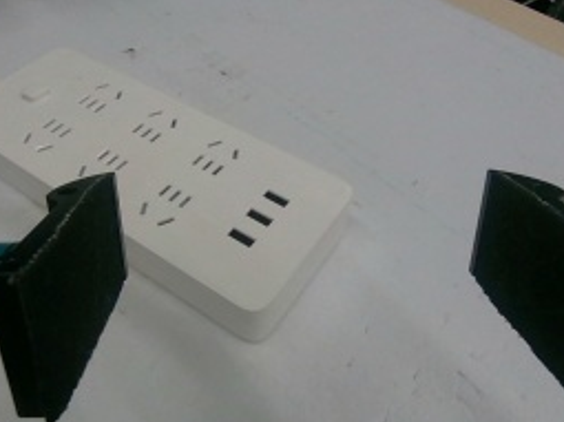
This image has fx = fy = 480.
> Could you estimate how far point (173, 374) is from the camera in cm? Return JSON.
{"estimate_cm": 20.2}
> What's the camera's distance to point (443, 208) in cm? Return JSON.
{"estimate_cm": 26.9}
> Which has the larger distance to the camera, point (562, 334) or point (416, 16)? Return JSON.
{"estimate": "point (416, 16)"}
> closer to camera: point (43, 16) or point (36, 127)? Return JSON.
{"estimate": "point (36, 127)"}
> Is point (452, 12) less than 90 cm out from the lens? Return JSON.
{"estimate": true}
